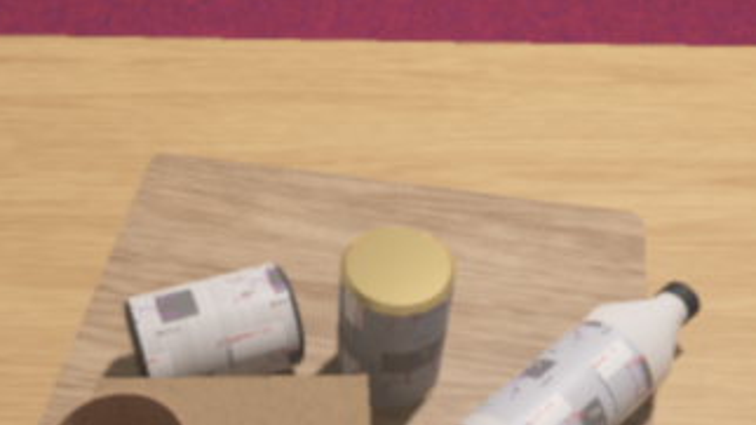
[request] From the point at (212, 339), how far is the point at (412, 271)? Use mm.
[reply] 137 mm.
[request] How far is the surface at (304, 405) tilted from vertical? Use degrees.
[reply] 90°.
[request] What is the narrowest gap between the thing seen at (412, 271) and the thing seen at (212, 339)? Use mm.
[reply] 23 mm.
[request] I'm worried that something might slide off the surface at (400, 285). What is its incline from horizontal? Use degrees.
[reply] 0°.
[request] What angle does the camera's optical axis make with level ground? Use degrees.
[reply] 45°.
